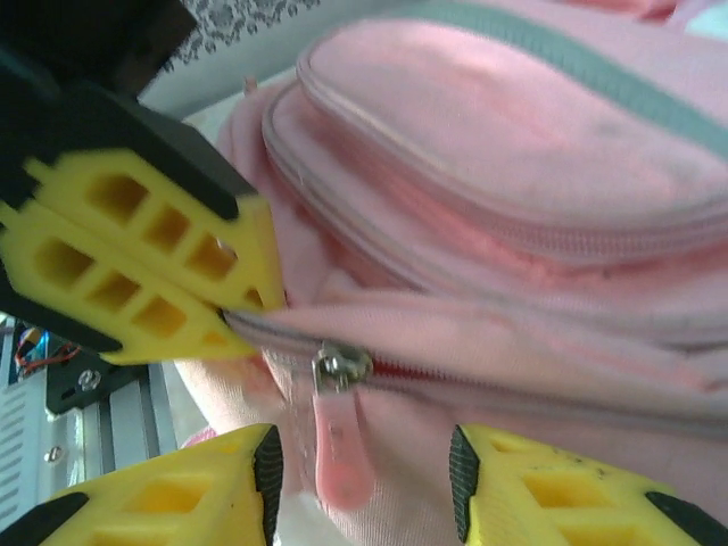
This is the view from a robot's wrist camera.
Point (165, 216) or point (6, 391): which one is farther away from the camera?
Point (6, 391).
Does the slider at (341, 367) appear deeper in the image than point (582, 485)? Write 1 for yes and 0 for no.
1
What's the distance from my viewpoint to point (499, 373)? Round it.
9 cm.
